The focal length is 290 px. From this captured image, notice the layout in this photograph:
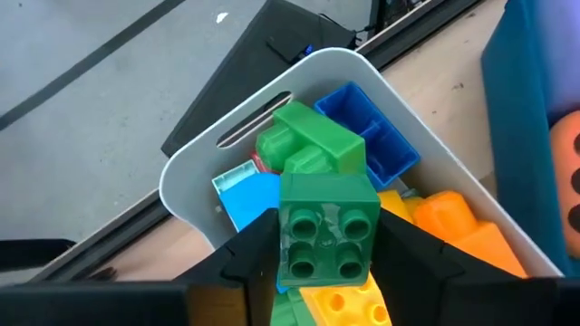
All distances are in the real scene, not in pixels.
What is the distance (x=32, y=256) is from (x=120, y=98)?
1.204 m

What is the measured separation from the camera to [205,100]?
2.227ft

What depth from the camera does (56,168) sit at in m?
1.312

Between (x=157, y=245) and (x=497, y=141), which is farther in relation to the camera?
(x=157, y=245)

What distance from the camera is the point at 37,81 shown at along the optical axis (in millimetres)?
1422

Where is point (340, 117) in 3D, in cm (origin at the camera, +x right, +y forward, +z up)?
(3.0, 18.5, 3.1)

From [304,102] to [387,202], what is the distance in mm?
82

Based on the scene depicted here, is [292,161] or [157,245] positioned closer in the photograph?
[292,161]

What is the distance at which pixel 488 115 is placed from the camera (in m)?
0.218

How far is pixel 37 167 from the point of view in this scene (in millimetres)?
1330

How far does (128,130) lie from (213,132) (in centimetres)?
130.9

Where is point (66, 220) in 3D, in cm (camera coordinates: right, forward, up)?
(-97.7, 125.6, -23.7)

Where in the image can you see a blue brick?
(368, 136)

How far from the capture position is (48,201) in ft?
4.229

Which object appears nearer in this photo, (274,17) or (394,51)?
(394,51)

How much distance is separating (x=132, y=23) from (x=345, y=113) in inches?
62.36

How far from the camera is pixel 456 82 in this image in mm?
229

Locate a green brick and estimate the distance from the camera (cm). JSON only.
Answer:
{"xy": [326, 227], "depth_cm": 9.0}

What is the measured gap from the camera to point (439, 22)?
0.226 m
